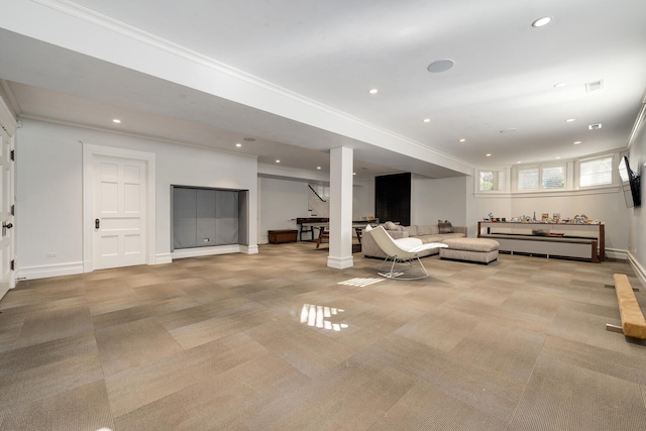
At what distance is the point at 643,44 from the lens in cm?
276

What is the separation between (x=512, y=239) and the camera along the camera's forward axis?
298 inches

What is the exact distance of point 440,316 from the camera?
115 inches

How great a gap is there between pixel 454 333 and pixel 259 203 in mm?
8396

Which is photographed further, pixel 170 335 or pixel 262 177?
pixel 262 177

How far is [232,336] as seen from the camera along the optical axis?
2.46 m

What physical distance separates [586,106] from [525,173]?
519 centimetres

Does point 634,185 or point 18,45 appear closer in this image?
point 18,45

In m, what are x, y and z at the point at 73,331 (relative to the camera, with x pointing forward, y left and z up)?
(2.58, 2.33, -1.08)

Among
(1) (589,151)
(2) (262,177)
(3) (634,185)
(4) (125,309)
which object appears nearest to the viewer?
(4) (125,309)

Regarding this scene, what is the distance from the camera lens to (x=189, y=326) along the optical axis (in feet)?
8.77

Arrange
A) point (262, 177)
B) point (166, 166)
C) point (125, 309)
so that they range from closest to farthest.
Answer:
point (125, 309) → point (166, 166) → point (262, 177)

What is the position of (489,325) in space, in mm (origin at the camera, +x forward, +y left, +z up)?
(2709, -1625, -1077)

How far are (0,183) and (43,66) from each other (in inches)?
83.0

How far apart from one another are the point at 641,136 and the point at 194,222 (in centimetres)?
926

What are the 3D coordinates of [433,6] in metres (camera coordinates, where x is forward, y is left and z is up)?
(2.26, -0.90, 1.71)

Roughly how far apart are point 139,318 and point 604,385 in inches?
153

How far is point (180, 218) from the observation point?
700cm

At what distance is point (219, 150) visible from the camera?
7.02 metres

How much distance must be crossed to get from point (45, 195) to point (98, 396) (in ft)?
15.6

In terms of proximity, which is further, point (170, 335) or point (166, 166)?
point (166, 166)

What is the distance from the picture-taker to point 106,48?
245 cm

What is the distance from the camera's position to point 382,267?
5551mm
